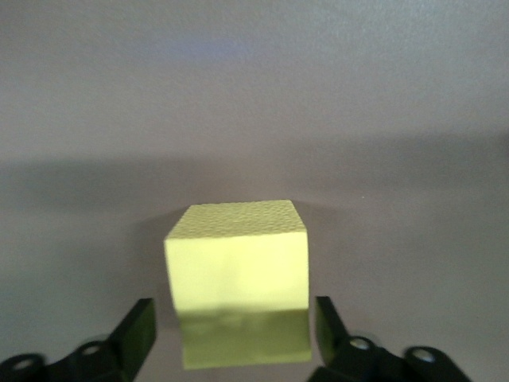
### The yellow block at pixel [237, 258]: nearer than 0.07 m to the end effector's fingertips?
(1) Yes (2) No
1

